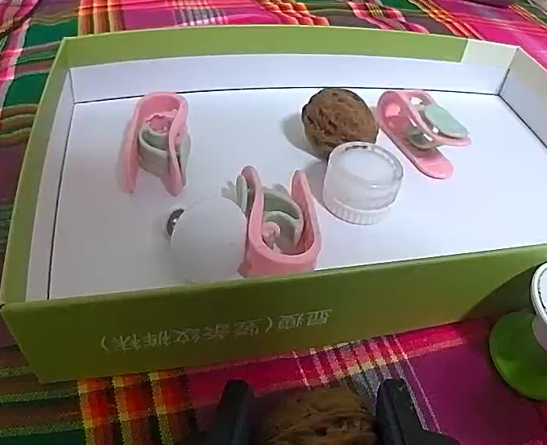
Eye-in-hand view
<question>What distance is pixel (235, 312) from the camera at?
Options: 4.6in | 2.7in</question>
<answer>4.6in</answer>
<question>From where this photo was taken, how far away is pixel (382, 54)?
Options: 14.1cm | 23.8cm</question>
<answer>23.8cm</answer>
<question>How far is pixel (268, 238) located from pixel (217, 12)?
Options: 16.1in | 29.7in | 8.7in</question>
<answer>8.7in</answer>
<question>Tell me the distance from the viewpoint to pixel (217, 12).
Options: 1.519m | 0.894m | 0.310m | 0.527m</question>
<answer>0.310m</answer>
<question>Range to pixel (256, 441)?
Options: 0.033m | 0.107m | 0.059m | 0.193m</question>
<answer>0.107m</answer>
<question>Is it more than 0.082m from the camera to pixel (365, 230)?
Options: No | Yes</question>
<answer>Yes</answer>
